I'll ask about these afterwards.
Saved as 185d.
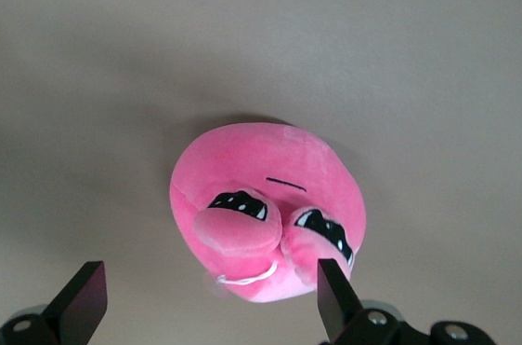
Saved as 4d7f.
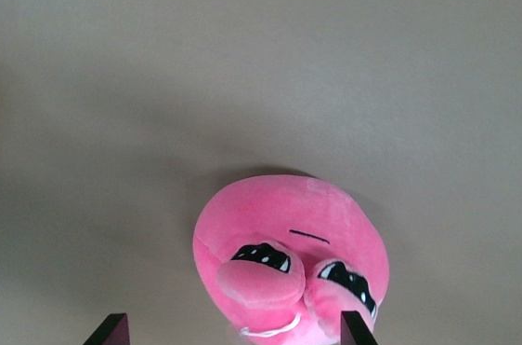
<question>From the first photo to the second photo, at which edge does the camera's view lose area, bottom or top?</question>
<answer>Bottom.</answer>
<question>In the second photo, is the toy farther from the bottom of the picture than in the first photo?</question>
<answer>No.</answer>
